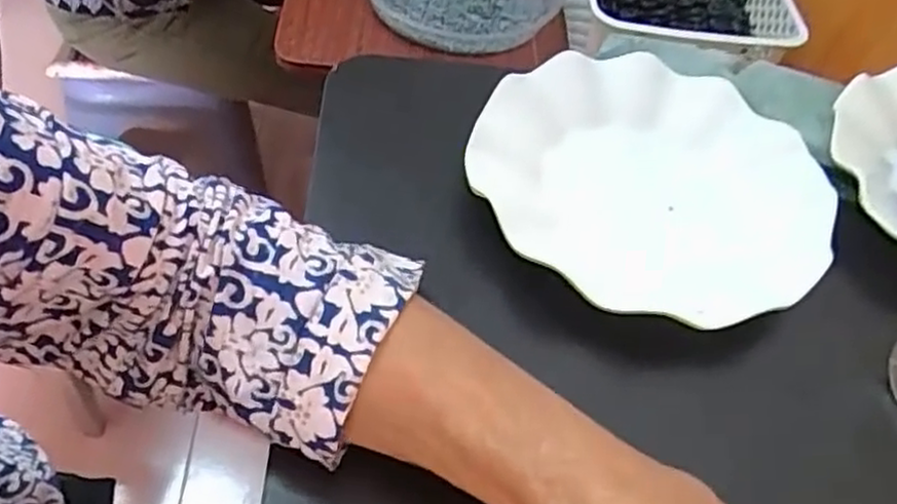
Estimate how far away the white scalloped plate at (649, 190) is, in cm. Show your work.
Opposite edges: (468, 185), (833, 185)
Actual size ≈ 19.8 cm
Size in the image = 833 − 468 = 365 px
Focal length ≈ 750 px
Depth = focal length × actual size ÷ size in the image = 750 × 19.8 ÷ 365 = 40.7 cm
